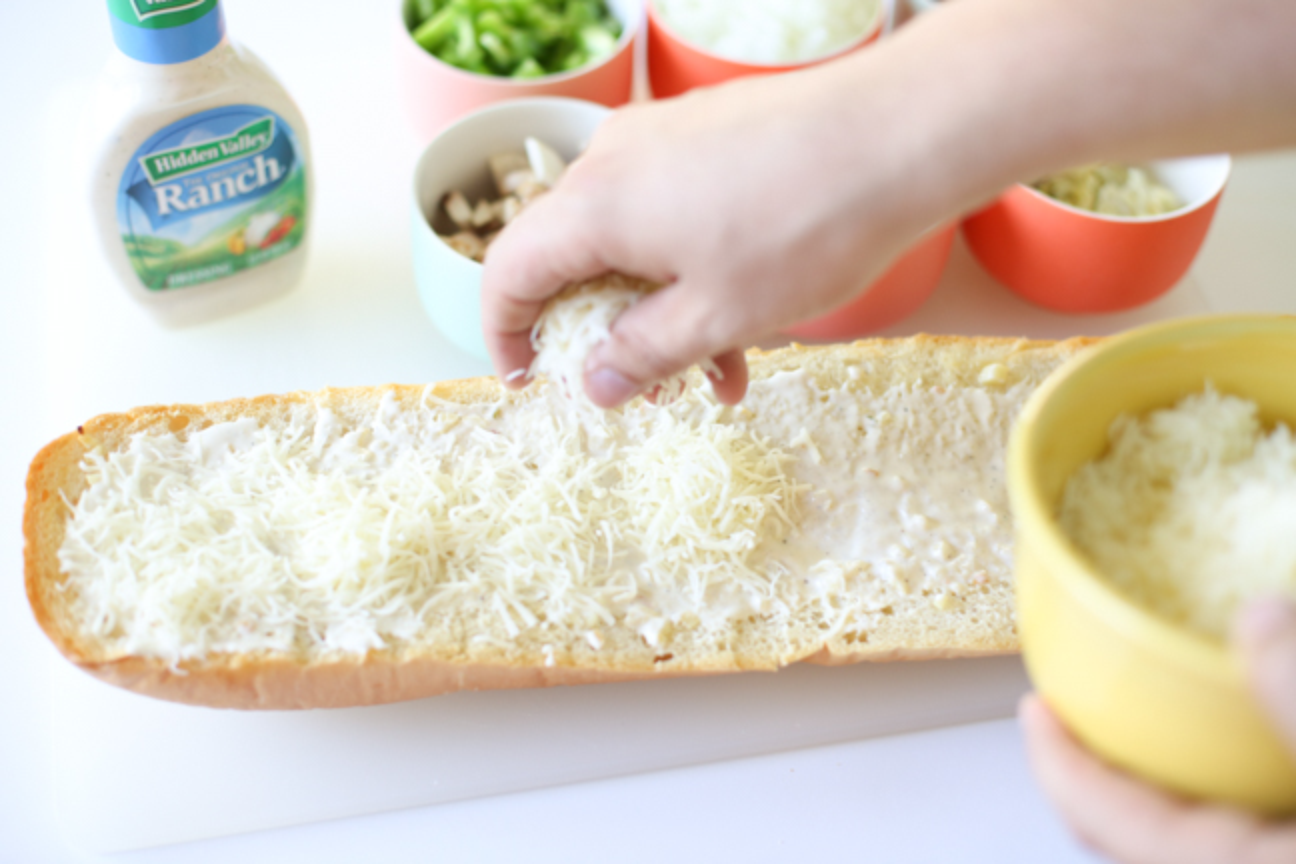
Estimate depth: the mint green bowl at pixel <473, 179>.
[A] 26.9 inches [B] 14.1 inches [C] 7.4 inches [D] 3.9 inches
A
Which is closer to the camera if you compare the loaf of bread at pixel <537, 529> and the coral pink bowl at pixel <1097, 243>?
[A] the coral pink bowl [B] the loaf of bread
B
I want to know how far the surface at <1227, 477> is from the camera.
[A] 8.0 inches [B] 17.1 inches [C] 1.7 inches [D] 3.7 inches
B
